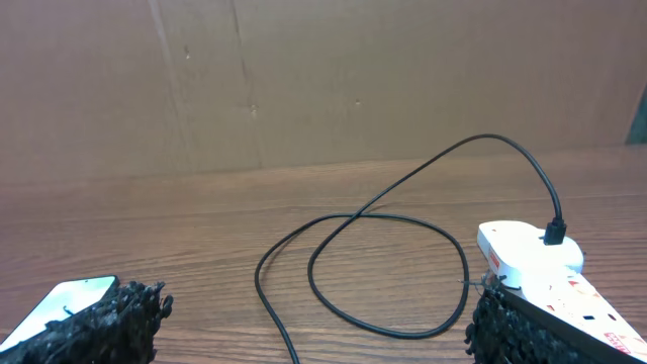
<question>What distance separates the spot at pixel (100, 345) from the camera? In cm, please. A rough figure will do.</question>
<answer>around 7 cm</answer>
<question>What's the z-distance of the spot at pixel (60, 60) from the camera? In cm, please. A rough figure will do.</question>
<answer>around 60 cm</answer>
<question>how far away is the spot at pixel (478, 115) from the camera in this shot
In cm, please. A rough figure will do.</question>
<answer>around 58 cm</answer>
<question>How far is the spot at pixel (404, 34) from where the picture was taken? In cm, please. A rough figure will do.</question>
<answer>around 53 cm</answer>
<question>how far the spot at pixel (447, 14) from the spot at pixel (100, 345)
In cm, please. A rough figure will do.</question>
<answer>around 59 cm</answer>
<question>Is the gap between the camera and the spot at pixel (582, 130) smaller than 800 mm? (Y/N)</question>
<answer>Y</answer>
